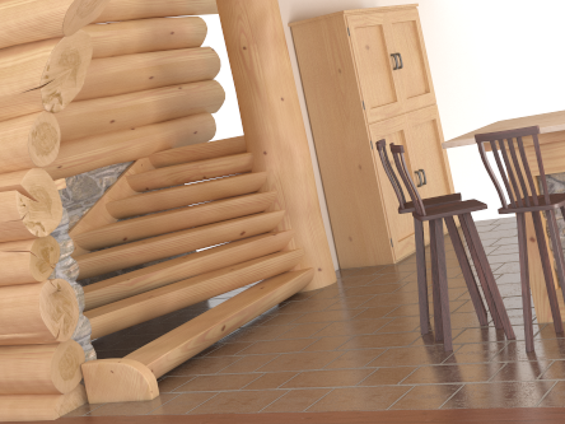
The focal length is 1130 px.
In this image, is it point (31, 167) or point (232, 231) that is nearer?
point (31, 167)

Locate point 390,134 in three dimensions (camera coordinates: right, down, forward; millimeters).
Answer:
(1041, -760, 11058)

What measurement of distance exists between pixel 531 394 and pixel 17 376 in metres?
3.38

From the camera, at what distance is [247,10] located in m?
9.97

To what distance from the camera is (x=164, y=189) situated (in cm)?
1040

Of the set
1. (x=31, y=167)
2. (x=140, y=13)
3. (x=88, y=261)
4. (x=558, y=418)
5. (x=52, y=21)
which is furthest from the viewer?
(x=140, y=13)

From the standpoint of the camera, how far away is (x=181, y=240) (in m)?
9.66

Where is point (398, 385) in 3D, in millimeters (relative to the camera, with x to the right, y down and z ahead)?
(665, 990, 6711)

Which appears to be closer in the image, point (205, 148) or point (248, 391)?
point (248, 391)

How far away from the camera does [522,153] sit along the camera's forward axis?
6.58 meters

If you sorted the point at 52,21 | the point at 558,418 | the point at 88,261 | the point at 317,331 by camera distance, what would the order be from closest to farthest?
1. the point at 558,418
2. the point at 52,21
3. the point at 317,331
4. the point at 88,261

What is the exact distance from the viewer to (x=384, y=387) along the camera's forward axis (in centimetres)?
672

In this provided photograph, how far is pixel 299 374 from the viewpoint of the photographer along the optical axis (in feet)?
24.2

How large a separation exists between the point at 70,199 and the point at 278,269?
1.90m

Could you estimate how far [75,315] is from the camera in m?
7.56

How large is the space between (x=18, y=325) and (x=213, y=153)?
3.52m

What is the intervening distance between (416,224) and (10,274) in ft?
8.98

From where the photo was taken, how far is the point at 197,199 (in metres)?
10.2

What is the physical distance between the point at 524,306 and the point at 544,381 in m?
0.70

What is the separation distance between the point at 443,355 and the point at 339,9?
5.47 meters

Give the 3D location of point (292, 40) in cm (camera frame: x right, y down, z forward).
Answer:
(9, -165, 1076)

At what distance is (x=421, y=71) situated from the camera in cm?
1195
